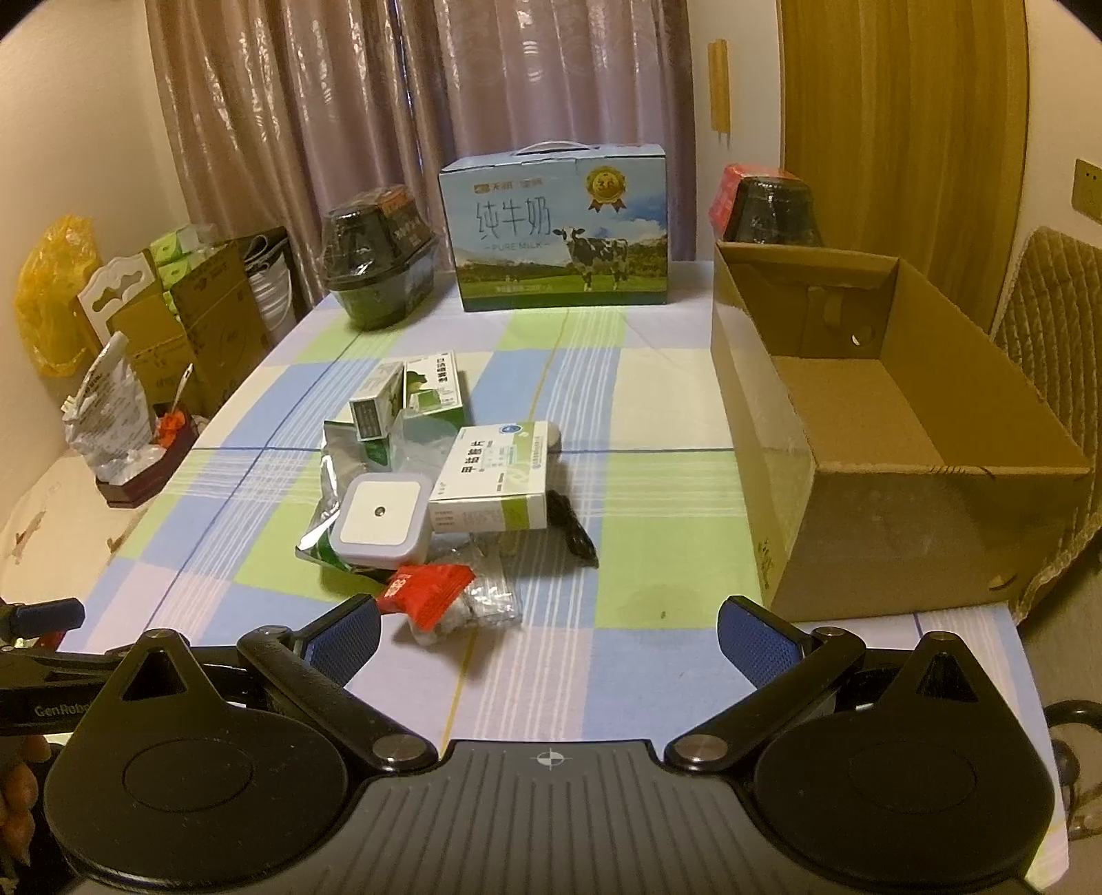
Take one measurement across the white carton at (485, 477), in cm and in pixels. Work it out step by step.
Real size ≈ 7.1 cm
Opposite edges: (439, 477), (545, 477)
Size in the image = 545 - 439 = 106 px
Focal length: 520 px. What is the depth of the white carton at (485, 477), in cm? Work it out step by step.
Depth = focal length × real size / size in the image = 520 × 7.1 / 106 = 34.8 cm
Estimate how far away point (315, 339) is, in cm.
68.6
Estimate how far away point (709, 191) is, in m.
1.178
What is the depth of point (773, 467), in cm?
28.6
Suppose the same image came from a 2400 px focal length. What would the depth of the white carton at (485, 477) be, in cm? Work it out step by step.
Depth = focal length × real size / size in the image = 2400 × 7.1 / 106 = 160.8 cm
